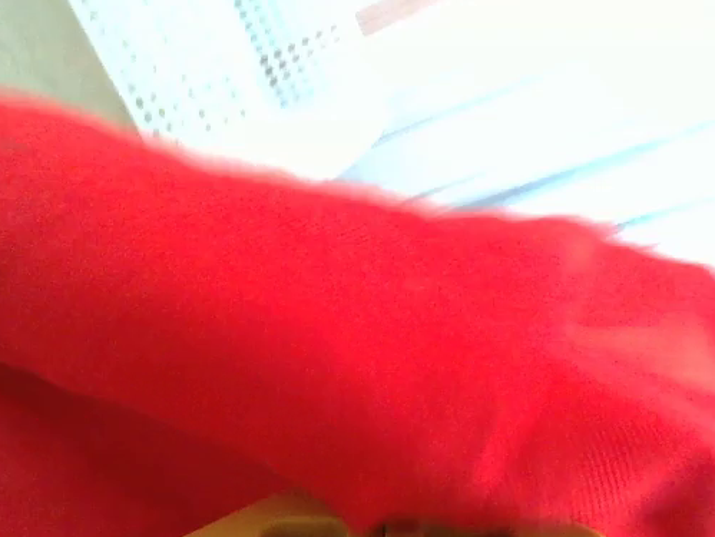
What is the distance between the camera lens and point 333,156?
1.251 ft

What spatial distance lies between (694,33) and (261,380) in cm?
60.2

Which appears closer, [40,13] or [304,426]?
[304,426]

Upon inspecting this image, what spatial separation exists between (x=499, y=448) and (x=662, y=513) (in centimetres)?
2.6

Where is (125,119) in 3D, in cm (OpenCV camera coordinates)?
(-14.6, -9.4, 35.7)

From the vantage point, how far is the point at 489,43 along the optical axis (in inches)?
22.33

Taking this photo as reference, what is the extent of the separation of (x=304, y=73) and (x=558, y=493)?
512mm

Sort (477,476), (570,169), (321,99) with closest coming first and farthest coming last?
(477,476)
(321,99)
(570,169)

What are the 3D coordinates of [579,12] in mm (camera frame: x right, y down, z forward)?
(216, -250, 536)

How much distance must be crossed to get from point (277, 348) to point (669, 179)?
60.4cm

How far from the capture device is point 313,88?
0.530 m

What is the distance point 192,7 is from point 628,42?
40.5 centimetres

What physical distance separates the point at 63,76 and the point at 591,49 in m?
0.469

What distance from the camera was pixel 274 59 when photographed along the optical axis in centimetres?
52.4

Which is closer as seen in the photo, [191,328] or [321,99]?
[191,328]

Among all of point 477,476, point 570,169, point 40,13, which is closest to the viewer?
point 477,476

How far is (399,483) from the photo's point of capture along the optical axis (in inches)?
2.67

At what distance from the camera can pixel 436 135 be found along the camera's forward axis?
0.613 m

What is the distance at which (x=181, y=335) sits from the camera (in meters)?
0.082

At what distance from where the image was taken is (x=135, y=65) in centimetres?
33.8

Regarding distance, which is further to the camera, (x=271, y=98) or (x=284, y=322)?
(x=271, y=98)

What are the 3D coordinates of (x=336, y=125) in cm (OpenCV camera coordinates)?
(-1.8, -12.1, 47.4)

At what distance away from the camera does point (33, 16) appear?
316mm
